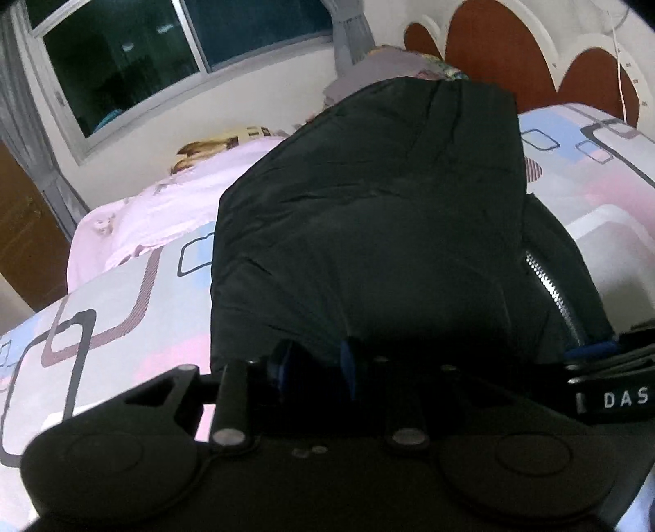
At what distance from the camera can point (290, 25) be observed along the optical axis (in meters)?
1.23

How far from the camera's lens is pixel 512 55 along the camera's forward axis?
29.45 inches

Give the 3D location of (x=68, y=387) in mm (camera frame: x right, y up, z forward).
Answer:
(-338, -147, 288)

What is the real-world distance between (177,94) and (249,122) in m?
0.45

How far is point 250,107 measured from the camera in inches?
57.03

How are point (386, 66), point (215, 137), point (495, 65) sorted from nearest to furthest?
point (495, 65)
point (386, 66)
point (215, 137)

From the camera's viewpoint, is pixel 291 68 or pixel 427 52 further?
pixel 291 68

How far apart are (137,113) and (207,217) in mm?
1323

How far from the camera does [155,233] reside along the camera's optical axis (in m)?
0.56

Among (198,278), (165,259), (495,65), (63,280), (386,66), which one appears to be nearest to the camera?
(198,278)

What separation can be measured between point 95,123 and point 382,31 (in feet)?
5.63

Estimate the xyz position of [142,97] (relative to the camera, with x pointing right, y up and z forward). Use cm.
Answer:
(-96.8, 100.1, 124.6)

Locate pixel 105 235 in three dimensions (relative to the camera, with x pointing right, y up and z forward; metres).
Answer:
(-0.700, 0.143, 0.816)

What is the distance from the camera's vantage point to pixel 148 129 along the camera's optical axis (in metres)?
1.34

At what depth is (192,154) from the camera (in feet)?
4.03

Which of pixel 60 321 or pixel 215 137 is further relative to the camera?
pixel 215 137

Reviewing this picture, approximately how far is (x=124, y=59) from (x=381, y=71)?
135.4cm

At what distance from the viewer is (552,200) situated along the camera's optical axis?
0.976 ft

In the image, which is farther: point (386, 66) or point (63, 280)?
point (63, 280)

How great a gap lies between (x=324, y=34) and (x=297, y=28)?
157 millimetres

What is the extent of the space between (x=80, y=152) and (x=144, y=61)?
62.9cm

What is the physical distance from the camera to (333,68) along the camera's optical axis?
1430 millimetres

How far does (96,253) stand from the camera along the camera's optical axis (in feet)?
2.60
